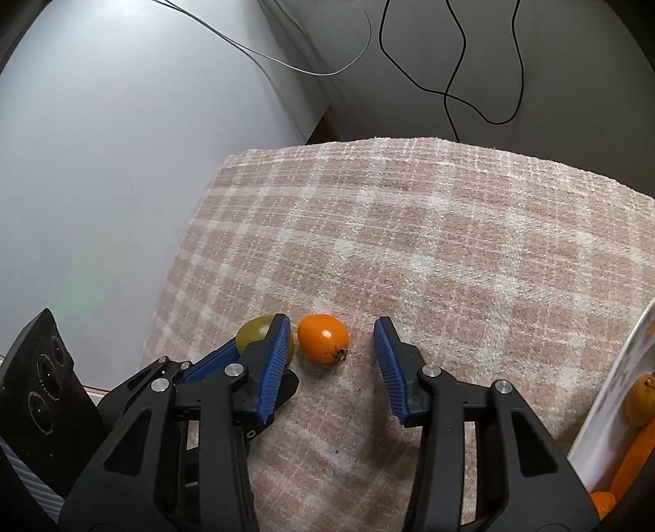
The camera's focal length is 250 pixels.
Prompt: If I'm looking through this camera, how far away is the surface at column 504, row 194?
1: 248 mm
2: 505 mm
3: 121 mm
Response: 3

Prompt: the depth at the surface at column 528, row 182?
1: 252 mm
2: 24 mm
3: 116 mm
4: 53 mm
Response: 3

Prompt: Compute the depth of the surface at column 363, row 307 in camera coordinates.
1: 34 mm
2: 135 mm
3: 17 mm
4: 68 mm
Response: 2

